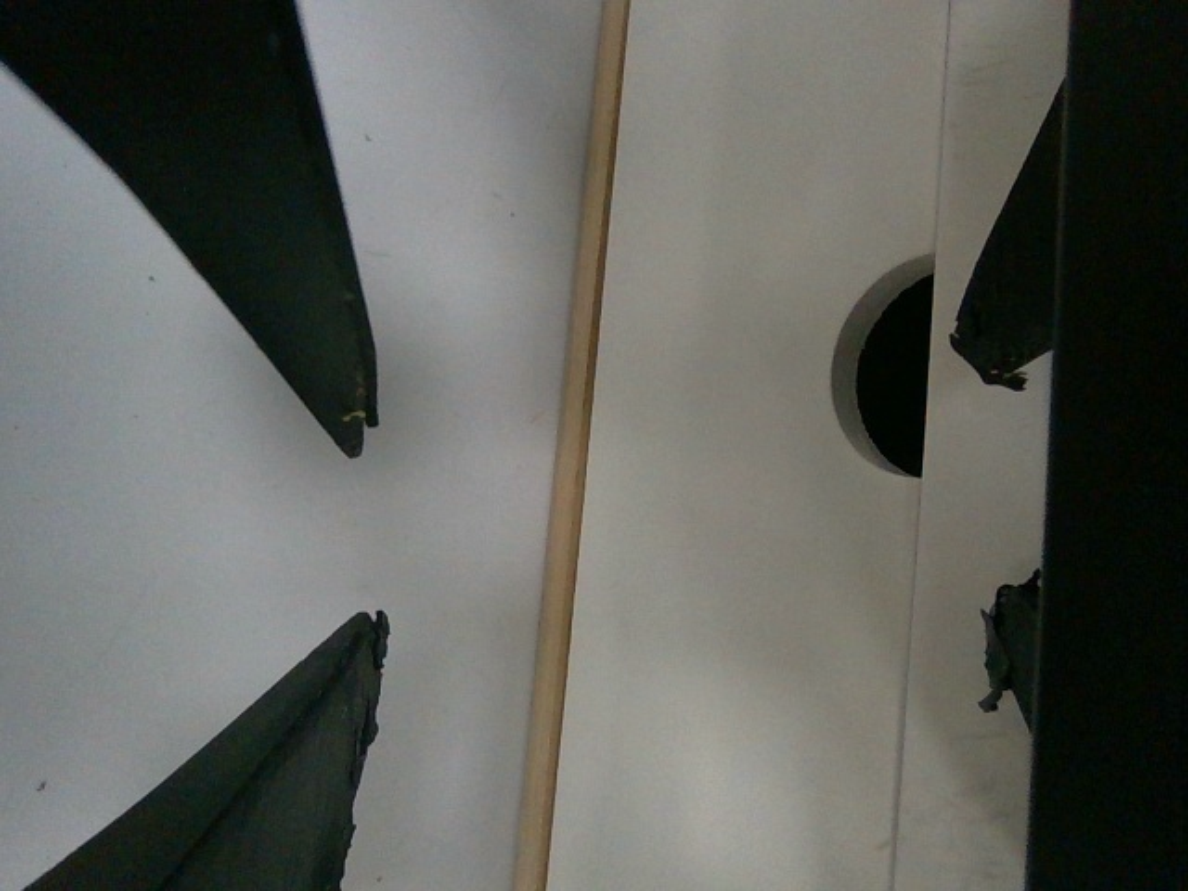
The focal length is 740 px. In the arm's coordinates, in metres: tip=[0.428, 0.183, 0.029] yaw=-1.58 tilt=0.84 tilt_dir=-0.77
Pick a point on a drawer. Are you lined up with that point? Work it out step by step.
Drawer: at (984, 151)
Where the gripper would land if lowered vertically: (346, 552)
Error right in the picture ≈ 0.049 m
Error up in the picture ≈ 0.071 m
Picture right, in the arm's axes = (cos(yaw), sin(yaw)) = (cos(-1.58), sin(-1.58)) = (-0.009, -1.000)
Picture up, in the arm's axes = (-sin(yaw), cos(yaw)) = (1.000, -0.009)
Move = error right * picture right + error up * picture up = 0.049 * (-0.009, -1.000) + 0.071 * (1.000, -0.009) = (0.071, -0.050) m
Target = tip + move = (0.428, 0.183) + (0.071, -0.050) = (0.499, 0.133) m
Length of the move = sqrt(0.071^2 + (-0.050)^2) = 0.087 m
Lined up (within 0.02 m)? 0.087 >= 0.02, so no
